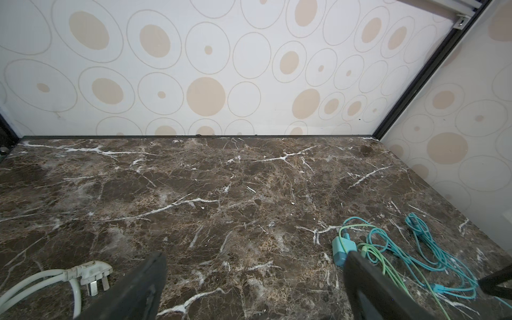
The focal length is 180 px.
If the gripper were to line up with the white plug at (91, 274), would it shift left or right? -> left
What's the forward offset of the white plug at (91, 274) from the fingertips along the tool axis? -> about 8.5 cm
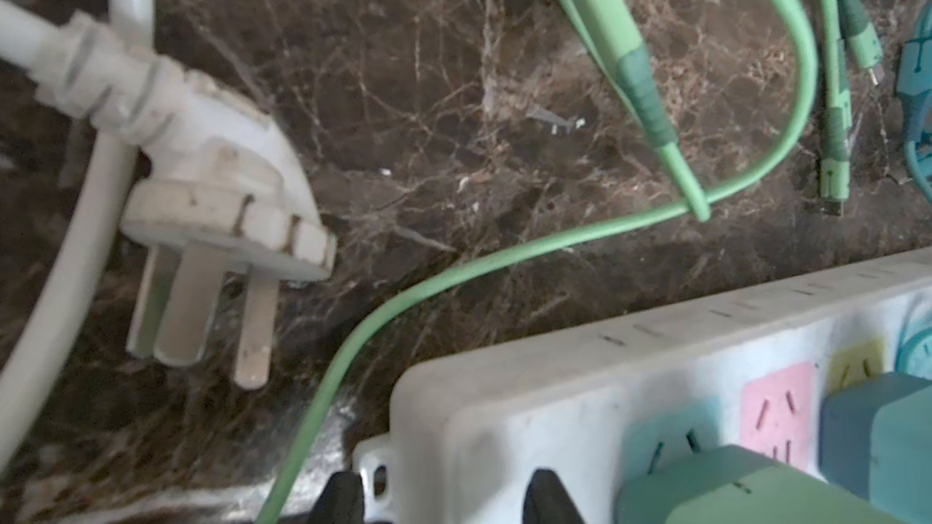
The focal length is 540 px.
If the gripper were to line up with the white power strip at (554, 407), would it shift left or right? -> right
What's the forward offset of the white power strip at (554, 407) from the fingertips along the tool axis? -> about 1.6 cm
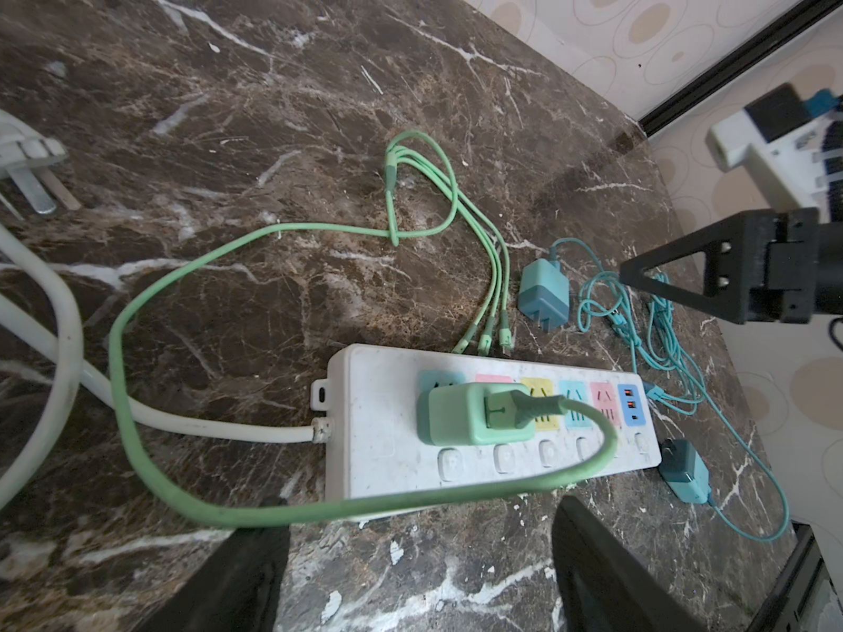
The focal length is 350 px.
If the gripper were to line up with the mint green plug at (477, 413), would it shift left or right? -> right
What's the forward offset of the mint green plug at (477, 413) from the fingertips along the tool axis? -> about 5.8 cm
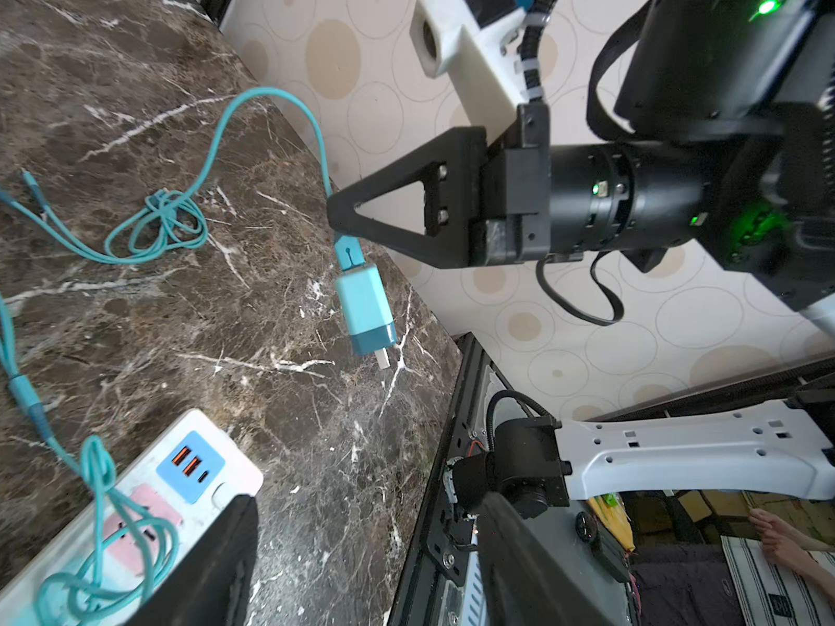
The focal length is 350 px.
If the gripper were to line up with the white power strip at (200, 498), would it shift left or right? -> left
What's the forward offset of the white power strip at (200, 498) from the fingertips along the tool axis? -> about 9.7 cm
